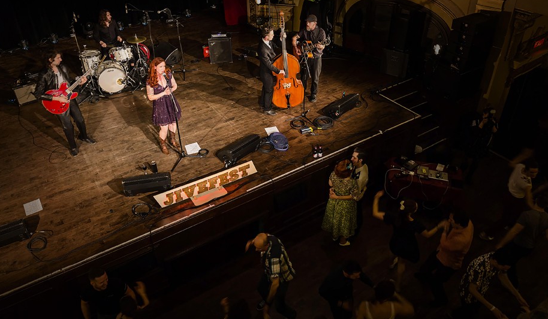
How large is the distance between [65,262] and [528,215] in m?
5.34

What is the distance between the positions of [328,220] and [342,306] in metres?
1.47

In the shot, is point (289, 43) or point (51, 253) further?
point (289, 43)

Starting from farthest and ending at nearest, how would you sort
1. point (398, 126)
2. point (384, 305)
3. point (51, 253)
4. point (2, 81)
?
point (2, 81) > point (398, 126) > point (51, 253) > point (384, 305)

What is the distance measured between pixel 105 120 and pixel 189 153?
6.40 ft

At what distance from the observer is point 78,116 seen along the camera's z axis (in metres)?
6.40

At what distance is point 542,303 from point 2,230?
5837 millimetres

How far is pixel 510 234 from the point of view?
16.2 ft

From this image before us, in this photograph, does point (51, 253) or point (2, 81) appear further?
point (2, 81)

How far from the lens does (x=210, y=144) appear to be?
22.1ft

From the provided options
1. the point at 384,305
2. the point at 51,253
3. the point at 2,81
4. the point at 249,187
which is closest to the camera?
the point at 384,305

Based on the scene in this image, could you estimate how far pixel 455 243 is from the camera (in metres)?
4.65

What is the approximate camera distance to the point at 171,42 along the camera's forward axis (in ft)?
33.3

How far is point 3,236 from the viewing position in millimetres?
5057

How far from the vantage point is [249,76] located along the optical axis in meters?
8.73

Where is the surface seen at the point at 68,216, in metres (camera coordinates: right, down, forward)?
(-2.65, 0.73, 5.49)

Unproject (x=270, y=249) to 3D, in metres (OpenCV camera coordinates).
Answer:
(-0.04, 0.94, 4.44)

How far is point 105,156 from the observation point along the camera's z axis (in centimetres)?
656

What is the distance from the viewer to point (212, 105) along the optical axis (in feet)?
25.4

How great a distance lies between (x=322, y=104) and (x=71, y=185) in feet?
14.2

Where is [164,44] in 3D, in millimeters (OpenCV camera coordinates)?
(-2356, -2486, 9130)

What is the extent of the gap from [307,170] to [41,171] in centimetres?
392

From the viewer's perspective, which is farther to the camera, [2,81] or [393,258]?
[2,81]
